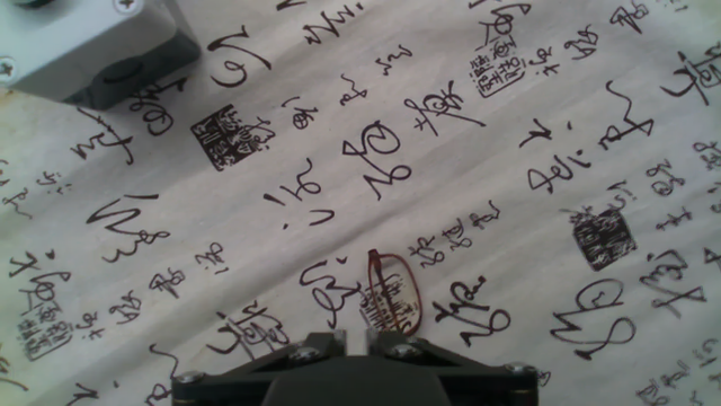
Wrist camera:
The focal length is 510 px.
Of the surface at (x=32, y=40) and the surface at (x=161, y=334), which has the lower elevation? the surface at (x=161, y=334)
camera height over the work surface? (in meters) about 0.301 meters
